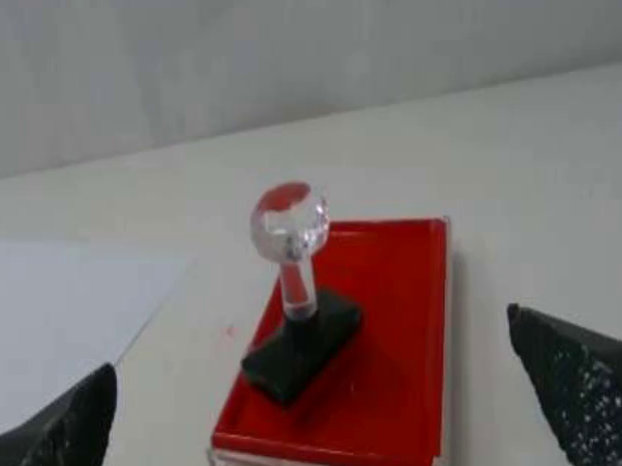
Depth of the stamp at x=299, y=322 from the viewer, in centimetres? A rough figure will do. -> 20 centimetres
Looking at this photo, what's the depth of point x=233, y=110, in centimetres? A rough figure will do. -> 46 centimetres
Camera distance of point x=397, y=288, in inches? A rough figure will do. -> 9 inches
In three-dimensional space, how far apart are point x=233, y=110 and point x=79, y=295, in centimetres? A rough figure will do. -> 21 centimetres
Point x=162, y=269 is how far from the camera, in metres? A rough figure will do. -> 0.31 metres
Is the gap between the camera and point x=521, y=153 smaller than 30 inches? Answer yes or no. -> yes
